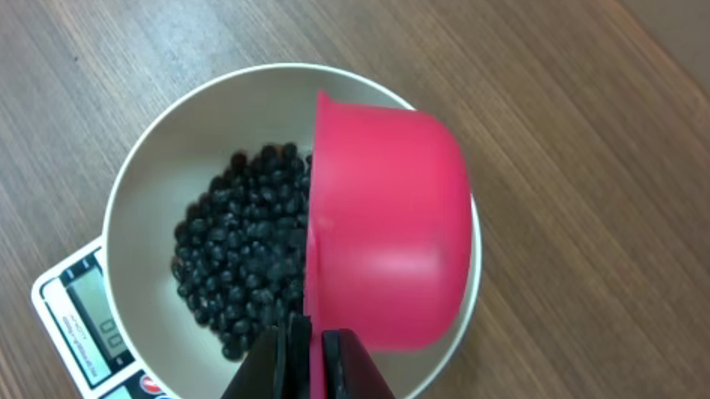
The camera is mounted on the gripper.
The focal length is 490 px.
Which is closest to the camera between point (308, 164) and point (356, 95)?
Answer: Point (356, 95)
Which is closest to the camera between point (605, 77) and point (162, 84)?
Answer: Point (162, 84)
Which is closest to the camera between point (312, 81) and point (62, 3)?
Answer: Point (312, 81)
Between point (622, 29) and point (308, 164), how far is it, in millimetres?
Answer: Roughly 287 millimetres
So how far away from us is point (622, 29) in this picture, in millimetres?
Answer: Roughly 397 millimetres
